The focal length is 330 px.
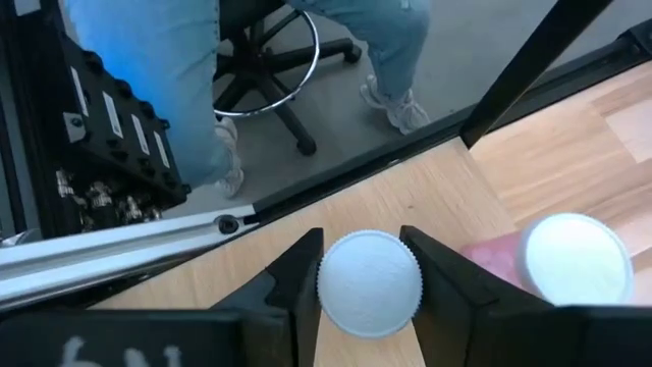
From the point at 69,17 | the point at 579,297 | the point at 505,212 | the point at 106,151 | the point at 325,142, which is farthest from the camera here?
the point at 325,142

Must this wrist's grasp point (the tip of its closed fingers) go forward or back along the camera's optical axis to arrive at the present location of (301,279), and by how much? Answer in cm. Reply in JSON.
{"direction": "back", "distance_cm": 3.8}

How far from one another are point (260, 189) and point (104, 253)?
2.766 feet

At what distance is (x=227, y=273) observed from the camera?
0.144 m

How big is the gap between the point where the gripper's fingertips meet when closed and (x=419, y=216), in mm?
49

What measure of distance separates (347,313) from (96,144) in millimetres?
247

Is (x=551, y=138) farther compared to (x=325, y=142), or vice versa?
(x=325, y=142)

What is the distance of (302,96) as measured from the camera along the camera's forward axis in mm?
1047

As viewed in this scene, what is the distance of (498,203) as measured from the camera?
0.149 metres

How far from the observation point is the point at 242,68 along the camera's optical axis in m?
0.975

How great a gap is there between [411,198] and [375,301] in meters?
0.076

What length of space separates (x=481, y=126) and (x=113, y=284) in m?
0.174

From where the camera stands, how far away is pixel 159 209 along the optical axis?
35.1 cm

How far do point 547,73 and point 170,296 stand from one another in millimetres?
253

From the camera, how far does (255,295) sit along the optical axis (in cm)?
6.3

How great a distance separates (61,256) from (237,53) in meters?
0.945

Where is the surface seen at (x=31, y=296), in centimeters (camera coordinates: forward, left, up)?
(12.1, 11.0, -4.1)

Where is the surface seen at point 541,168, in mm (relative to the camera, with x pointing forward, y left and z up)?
(198, -127, 10)

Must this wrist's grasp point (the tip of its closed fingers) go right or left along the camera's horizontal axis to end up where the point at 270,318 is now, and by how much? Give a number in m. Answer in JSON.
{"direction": "left", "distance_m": 0.020}

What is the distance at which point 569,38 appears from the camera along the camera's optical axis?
0.088 metres

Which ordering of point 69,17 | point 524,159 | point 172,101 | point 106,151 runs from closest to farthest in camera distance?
point 524,159 < point 106,151 < point 69,17 < point 172,101

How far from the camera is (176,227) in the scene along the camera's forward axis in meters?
0.161

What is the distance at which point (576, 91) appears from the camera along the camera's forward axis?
211 millimetres

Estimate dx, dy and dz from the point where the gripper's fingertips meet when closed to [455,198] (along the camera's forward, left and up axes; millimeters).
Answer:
(40, -46, 13)

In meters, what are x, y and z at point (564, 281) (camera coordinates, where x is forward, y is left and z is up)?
(0.081, -0.058, -0.024)

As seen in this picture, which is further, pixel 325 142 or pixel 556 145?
pixel 325 142

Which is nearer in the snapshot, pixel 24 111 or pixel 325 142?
pixel 24 111
